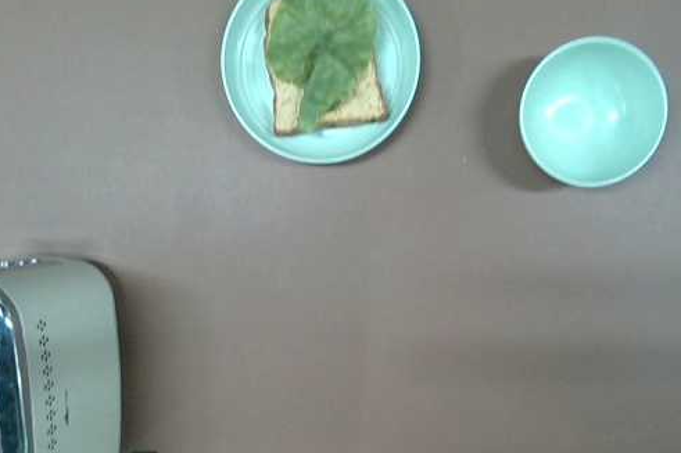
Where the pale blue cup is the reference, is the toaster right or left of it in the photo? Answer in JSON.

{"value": "left"}

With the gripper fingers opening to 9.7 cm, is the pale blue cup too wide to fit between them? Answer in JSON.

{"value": true}

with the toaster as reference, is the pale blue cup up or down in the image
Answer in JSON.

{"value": "up"}

